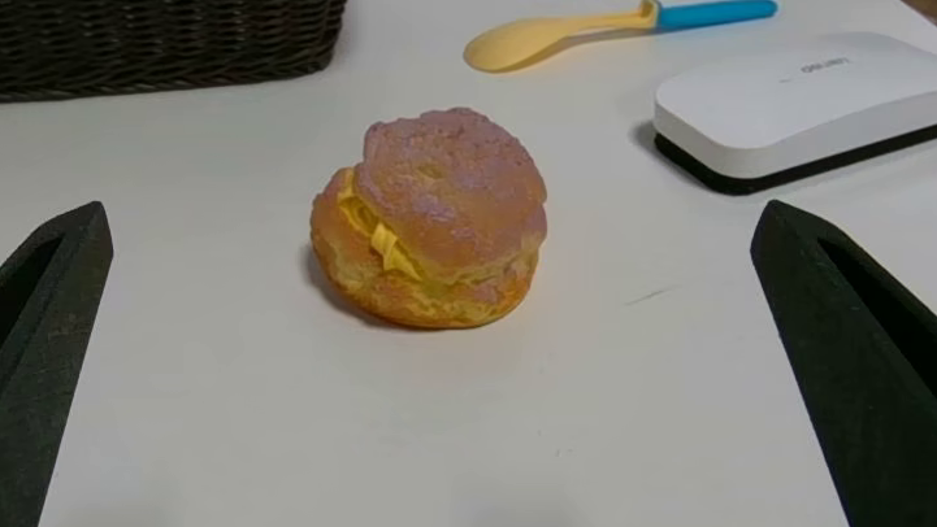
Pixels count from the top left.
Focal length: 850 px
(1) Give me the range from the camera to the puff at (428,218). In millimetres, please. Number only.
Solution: 252
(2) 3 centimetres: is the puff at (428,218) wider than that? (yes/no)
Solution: yes
